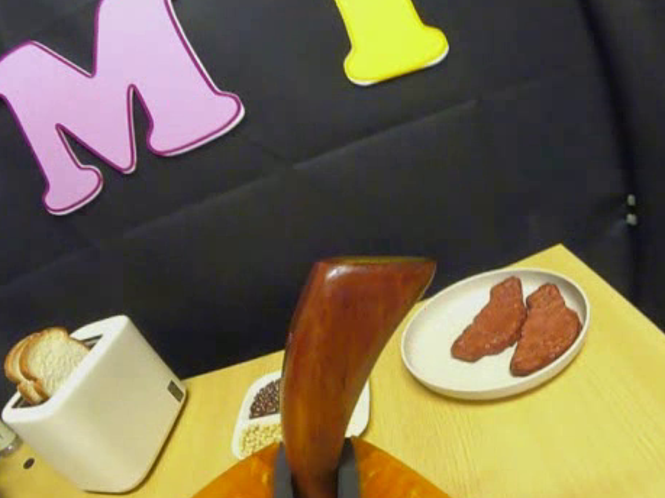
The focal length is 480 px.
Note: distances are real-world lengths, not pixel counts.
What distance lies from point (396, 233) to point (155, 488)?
51.8 centimetres

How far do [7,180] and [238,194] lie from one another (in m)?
0.394

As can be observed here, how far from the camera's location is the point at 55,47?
1.780 feet

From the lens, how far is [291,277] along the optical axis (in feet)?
2.319

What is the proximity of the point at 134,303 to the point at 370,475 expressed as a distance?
26.89 inches

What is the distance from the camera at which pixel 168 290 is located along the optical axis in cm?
70.0

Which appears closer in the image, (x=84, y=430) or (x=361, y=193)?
(x=84, y=430)

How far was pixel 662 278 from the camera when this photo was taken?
72.0 centimetres

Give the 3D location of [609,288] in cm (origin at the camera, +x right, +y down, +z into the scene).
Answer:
(29.9, 5.0, 43.5)

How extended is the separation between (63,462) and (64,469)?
23 mm

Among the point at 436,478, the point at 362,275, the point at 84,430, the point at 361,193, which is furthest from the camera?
the point at 361,193

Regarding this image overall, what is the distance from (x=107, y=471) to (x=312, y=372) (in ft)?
1.558

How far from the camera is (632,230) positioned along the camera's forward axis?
0.741 meters

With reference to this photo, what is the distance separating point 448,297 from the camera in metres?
0.530

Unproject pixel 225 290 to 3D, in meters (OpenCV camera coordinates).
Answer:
(-0.166, 0.074, 0.707)

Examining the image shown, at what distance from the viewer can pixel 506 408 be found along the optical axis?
36.6 cm

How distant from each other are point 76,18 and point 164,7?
0.144 metres

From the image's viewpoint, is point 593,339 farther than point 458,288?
No

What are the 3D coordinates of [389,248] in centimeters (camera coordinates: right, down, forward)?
(8.6, -0.1, 70.2)

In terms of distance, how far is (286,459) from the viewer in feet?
0.370

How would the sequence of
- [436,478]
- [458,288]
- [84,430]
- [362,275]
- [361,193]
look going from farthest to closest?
[361,193]
[458,288]
[84,430]
[436,478]
[362,275]

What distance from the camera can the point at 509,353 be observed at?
0.420 m

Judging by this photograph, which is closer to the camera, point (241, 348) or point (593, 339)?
point (593, 339)
